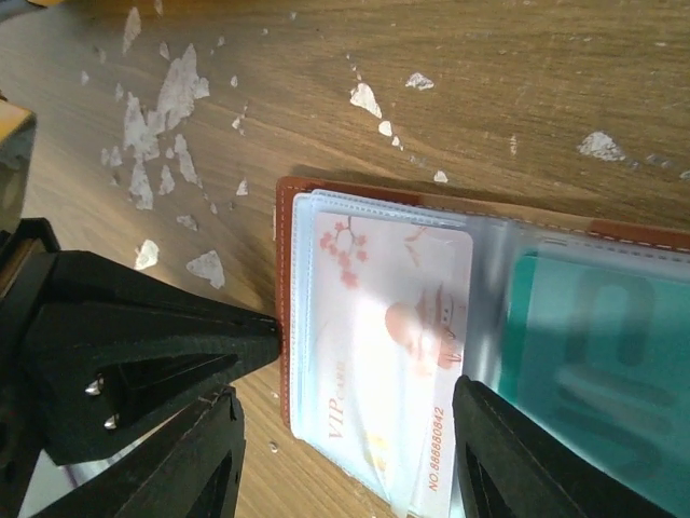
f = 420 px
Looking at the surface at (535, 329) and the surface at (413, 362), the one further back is the surface at (413, 362).
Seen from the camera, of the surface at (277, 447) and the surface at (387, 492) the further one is the surface at (277, 447).
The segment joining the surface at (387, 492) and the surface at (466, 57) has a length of 13.0 cm.
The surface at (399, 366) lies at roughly 12.2 cm from the camera.
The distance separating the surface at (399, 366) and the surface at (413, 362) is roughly 0.5 cm.
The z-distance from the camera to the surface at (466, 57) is 10.6 cm.
